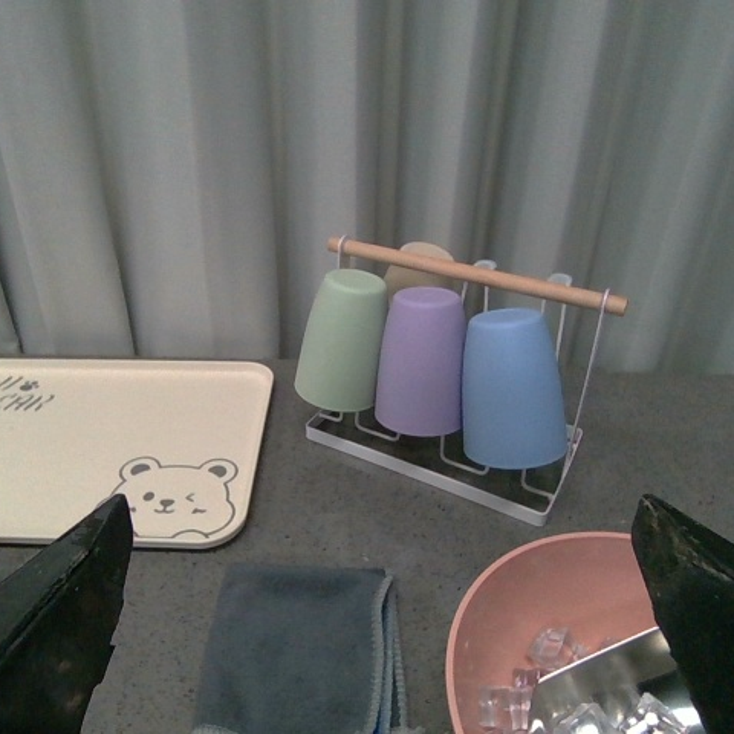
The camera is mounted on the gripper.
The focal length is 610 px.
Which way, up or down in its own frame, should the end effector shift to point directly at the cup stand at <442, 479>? down
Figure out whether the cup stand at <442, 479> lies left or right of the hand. right
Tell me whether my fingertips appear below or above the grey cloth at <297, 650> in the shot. Above
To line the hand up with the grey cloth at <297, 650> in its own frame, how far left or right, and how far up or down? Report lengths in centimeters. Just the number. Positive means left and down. 2.3, 27.3
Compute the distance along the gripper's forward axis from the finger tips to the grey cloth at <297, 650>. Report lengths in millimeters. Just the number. 168
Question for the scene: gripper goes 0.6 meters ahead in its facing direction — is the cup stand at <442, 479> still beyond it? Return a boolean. False
